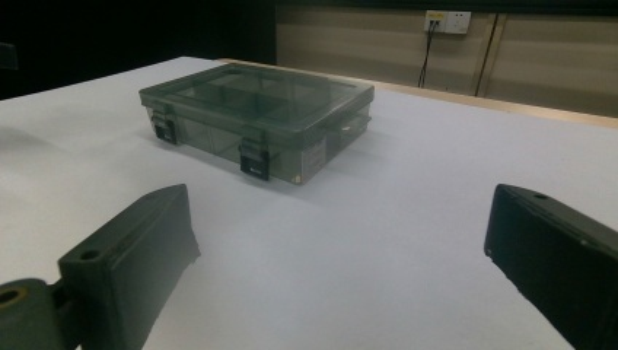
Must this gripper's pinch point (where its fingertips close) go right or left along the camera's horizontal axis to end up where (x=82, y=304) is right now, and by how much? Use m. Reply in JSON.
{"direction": "left", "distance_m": 0.050}

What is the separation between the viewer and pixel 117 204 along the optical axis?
9.09 inches

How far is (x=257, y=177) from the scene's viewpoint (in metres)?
0.251

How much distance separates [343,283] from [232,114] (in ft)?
0.504

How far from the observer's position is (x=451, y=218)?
210mm

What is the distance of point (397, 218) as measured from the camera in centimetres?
21.1

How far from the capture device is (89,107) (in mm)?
409

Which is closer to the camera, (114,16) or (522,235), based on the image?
(522,235)

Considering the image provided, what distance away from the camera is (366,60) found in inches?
59.95

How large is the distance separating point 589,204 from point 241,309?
24.0cm

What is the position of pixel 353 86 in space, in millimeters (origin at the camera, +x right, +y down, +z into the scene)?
(44, -86, 311)

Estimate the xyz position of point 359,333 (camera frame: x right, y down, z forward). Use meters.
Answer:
(0.023, 0.073, 0.145)

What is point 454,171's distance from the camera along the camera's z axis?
0.847 ft

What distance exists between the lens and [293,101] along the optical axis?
284mm

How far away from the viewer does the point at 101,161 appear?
0.287 metres

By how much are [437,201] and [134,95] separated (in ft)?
1.381

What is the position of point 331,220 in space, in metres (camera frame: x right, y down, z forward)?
(0.015, 0.031, 0.211)

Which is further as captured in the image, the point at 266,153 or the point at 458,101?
the point at 458,101

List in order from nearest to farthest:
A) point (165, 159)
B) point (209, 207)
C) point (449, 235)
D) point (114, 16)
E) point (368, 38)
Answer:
point (449, 235), point (209, 207), point (165, 159), point (114, 16), point (368, 38)

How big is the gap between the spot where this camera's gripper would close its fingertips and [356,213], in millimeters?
108

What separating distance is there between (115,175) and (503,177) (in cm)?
31.6

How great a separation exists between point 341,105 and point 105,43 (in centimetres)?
78.6

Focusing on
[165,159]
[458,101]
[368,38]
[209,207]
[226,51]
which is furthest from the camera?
[368,38]

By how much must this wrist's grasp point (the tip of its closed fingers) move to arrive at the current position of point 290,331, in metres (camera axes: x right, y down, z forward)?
(-0.017, 0.066, 0.034)

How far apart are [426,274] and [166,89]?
0.947 ft

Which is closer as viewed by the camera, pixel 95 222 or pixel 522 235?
pixel 522 235

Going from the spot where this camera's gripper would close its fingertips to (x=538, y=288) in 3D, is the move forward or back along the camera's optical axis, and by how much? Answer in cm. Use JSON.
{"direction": "back", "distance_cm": 3.8}
